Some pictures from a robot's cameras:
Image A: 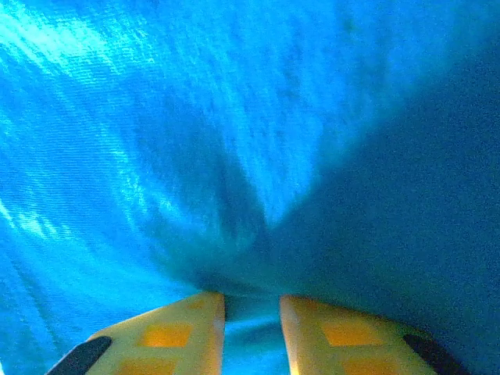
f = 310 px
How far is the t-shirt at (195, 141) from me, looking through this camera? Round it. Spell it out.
Three inches.

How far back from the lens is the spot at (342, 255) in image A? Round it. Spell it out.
Three inches.

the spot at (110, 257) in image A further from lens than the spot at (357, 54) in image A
Yes.

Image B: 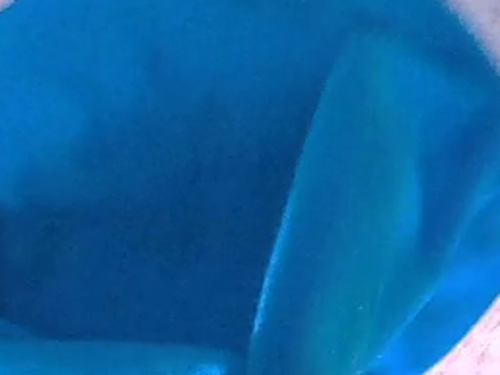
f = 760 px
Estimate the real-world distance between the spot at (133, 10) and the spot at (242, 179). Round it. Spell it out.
Three inches.

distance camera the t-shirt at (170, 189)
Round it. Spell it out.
Twelve inches.

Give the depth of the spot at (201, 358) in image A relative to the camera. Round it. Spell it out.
Two inches.

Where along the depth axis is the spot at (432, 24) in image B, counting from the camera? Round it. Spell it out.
Thirteen inches.

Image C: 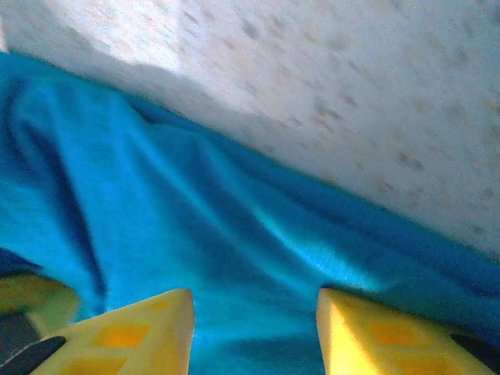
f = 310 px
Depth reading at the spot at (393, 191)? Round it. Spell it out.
Three inches.

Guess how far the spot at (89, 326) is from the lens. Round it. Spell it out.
Three inches.

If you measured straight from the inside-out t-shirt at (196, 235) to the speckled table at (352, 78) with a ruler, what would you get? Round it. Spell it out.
Three inches.

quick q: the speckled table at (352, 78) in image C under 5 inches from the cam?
Yes.

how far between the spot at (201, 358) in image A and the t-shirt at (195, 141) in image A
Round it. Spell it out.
Two inches.

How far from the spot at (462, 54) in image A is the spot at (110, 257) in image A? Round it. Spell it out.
Four inches.

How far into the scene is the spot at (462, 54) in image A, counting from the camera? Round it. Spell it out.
Two inches.

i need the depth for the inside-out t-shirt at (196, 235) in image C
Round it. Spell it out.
Four inches.

